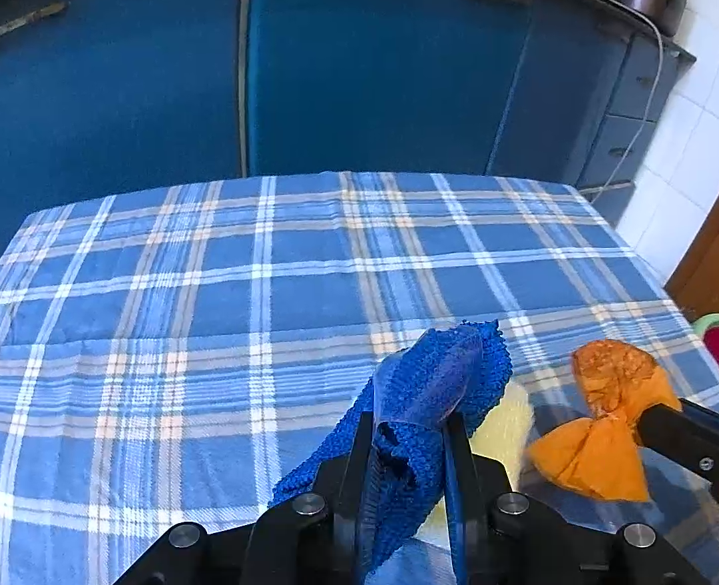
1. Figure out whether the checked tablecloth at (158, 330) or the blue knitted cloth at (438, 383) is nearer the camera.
The blue knitted cloth, I think.
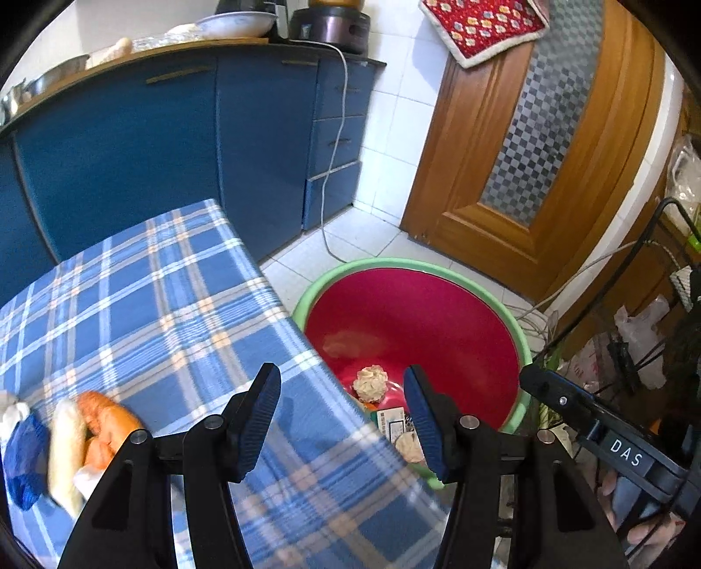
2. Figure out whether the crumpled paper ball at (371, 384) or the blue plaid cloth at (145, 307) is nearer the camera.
The blue plaid cloth, I think.
